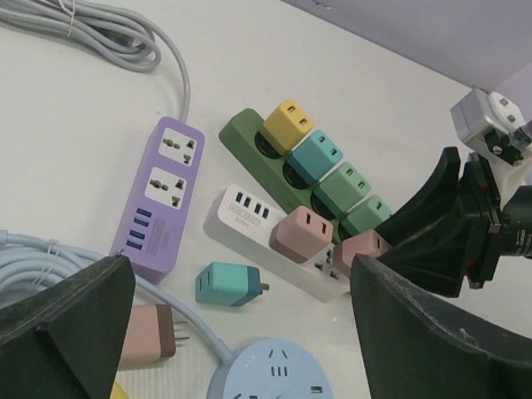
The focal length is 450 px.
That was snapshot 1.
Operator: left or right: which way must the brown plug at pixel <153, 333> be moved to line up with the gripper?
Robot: right
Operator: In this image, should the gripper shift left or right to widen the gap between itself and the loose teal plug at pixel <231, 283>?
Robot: right
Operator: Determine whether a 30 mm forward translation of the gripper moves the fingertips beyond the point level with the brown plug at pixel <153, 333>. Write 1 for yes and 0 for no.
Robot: 0
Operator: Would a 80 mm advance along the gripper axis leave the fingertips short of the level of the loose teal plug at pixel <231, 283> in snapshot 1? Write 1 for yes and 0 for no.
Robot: 1
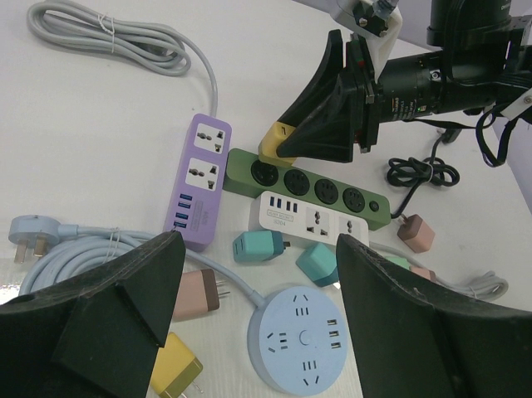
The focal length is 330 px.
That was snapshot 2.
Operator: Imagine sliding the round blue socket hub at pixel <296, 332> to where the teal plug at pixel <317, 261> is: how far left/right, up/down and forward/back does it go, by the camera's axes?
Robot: right 26 mm, up 67 mm, forward 35 mm
